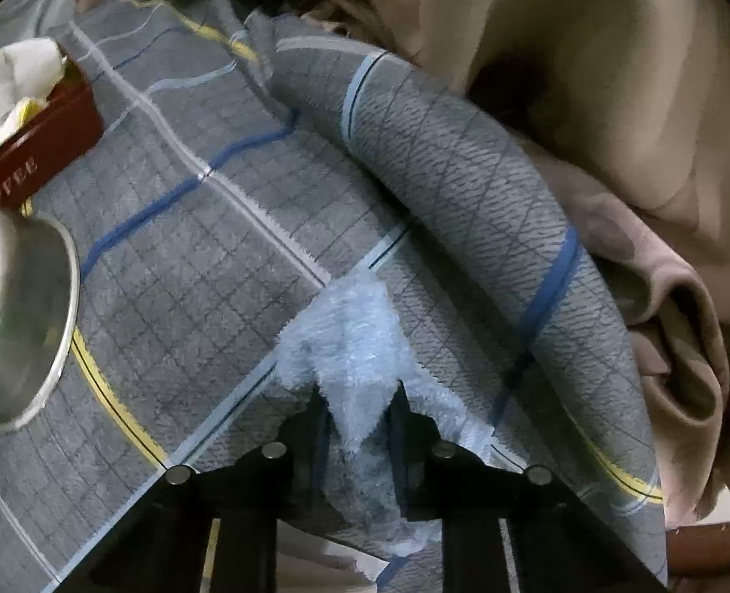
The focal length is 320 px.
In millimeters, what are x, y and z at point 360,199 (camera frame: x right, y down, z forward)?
(-2, -49, 157)

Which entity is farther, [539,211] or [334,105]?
[334,105]

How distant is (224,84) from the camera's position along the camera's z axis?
18.2 centimetres

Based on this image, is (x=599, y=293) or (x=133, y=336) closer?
(x=599, y=293)

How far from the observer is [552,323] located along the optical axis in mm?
95

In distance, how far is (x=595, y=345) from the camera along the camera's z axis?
3.44 inches

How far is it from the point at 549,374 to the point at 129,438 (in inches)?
6.83

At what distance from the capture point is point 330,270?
0.474 ft

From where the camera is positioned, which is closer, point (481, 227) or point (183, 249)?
point (481, 227)

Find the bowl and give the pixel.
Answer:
(3,309)

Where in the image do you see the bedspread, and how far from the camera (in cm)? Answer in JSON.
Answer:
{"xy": [195, 278], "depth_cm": 13.0}

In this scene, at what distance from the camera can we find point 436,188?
11.1 centimetres

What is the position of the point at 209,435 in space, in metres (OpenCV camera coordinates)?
(-0.064, 0.056, 0.110)

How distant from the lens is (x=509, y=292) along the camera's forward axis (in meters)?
0.104

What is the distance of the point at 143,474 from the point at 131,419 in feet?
0.081

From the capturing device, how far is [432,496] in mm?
65

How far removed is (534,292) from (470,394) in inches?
2.92

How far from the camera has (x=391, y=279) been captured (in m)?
0.149

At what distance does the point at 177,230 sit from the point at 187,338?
5.5 centimetres
